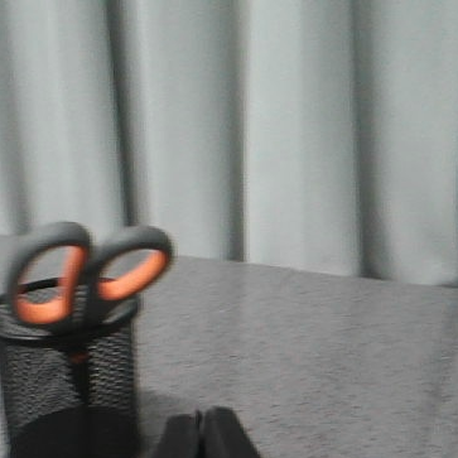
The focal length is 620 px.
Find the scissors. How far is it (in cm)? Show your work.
Pixel: (86, 264)
Opposite edges: (8, 274), (153, 281)
Size in pixels = sqrt((153 - 8)^2 + (281 - 274)^2) = 145 px
Physical size ≈ 6.7 cm
Depth = focal length * physical size / size in pixels = 620 * 6.7 / 145 = 28.6 cm
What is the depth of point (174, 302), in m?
0.595
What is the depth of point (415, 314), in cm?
55.6
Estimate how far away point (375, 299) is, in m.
0.591
